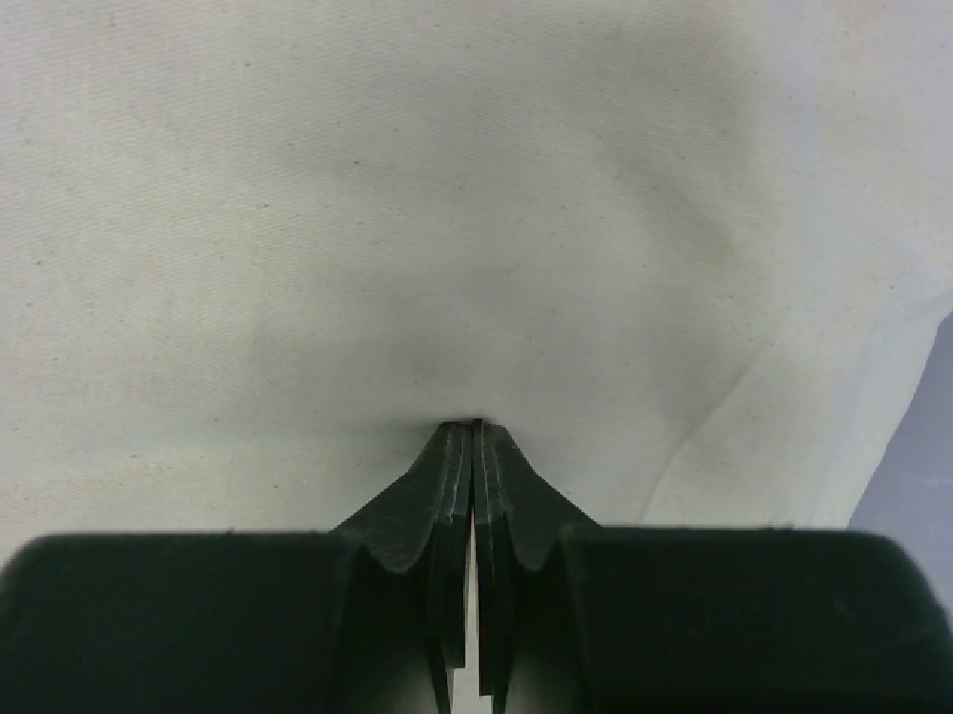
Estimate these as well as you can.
L/R of the cloth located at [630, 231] w.r.t. gripper = right
the cloth z-depth = 143 mm
